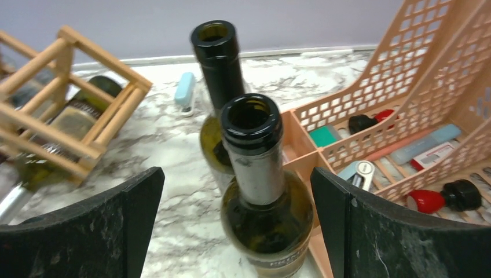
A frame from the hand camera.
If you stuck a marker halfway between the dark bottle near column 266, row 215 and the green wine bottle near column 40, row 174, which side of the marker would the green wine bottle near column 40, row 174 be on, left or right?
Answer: Left.
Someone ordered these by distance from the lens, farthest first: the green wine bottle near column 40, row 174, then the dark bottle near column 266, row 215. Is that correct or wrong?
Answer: Correct.
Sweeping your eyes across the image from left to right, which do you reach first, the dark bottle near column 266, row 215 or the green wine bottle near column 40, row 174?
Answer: The green wine bottle.
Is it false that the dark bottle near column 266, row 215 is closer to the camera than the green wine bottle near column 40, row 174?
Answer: No.
